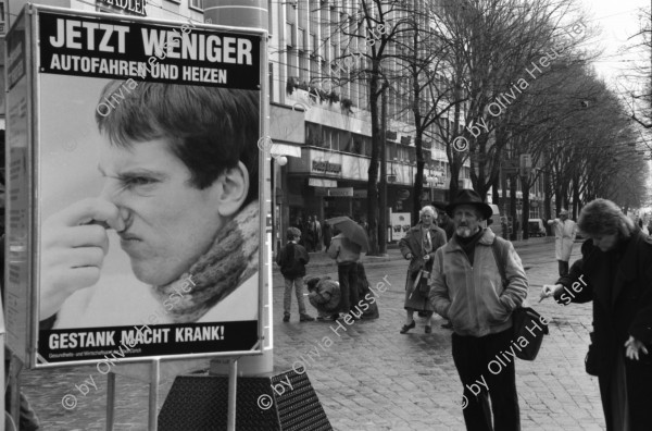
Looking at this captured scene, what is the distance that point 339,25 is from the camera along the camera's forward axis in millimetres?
36438

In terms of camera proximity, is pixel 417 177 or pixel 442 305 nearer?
pixel 442 305

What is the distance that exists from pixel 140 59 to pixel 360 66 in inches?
1509

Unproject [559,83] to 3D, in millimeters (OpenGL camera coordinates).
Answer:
(9488, 5374, -38562)

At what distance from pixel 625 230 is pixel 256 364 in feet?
7.26

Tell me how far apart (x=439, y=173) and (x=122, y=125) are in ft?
197

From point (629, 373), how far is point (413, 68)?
32.8 meters

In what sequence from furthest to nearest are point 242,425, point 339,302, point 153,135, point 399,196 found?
point 399,196, point 339,302, point 242,425, point 153,135

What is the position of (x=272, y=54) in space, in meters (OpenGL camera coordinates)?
(-2.29, 6.83, -40.38)

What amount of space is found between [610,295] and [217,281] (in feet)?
7.20

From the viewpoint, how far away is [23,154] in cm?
410

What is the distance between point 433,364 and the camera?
10102 mm

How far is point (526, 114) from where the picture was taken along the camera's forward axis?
39.4 meters

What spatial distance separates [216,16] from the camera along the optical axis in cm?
533

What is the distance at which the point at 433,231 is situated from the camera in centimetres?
1332

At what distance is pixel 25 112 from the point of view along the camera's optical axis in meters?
4.09

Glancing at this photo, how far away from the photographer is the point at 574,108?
4100 centimetres

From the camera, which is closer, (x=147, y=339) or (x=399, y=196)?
(x=147, y=339)

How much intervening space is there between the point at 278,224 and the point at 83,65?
1394 inches

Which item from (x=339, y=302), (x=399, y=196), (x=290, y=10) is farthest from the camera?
(x=399, y=196)

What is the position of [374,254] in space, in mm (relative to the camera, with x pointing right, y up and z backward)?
(1900, -1516, -37219)

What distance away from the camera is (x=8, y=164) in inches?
173

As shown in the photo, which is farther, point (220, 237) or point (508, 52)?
point (508, 52)
